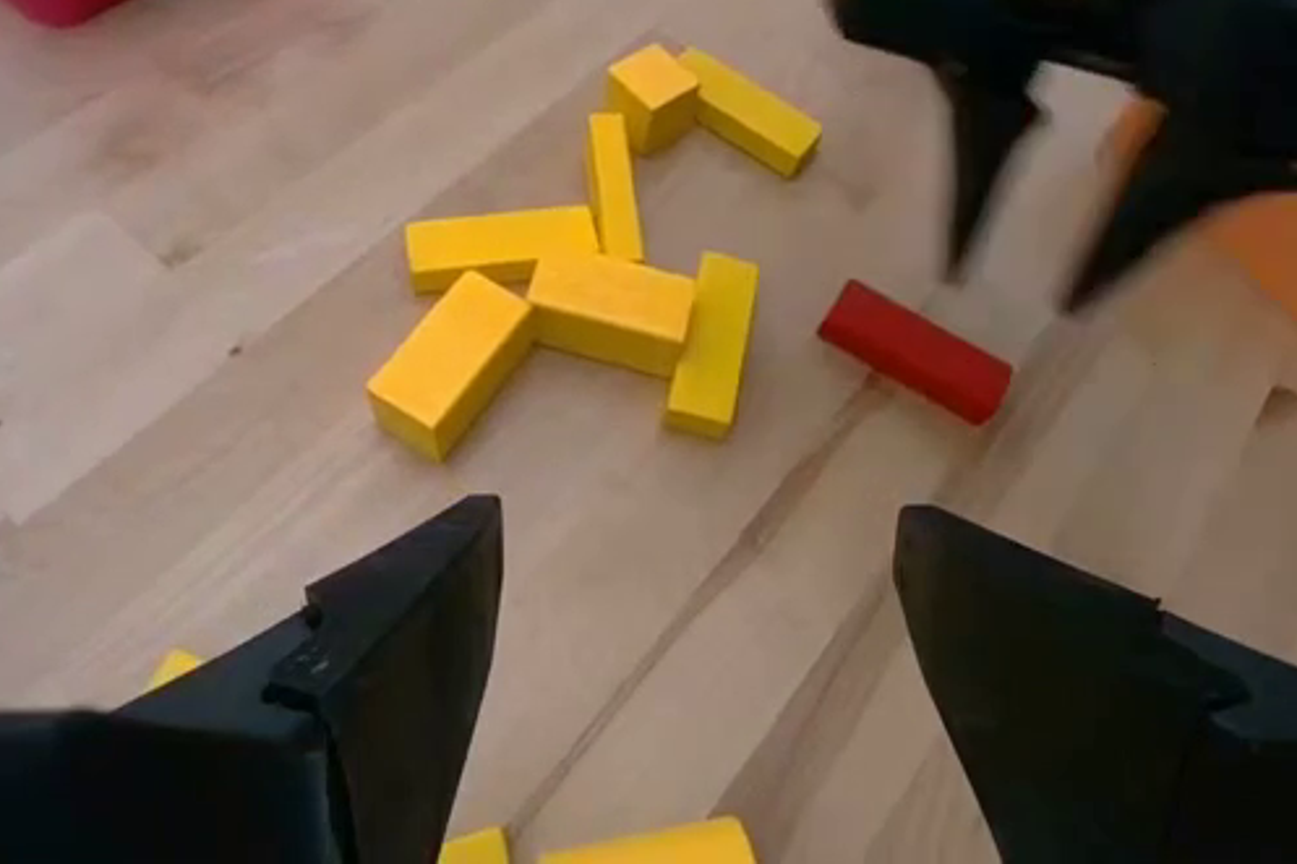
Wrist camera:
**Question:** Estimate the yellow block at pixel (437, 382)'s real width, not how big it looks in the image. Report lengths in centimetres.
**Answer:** 3.7 cm

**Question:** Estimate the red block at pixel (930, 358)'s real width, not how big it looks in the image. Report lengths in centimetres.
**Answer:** 2.7 cm

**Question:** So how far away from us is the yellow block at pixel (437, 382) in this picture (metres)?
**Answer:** 0.293 m

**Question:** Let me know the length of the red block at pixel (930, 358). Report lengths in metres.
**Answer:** 0.074 m

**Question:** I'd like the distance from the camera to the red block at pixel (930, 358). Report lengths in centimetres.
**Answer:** 33.6 cm

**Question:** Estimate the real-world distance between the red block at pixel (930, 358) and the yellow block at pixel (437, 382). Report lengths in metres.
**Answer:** 0.192 m

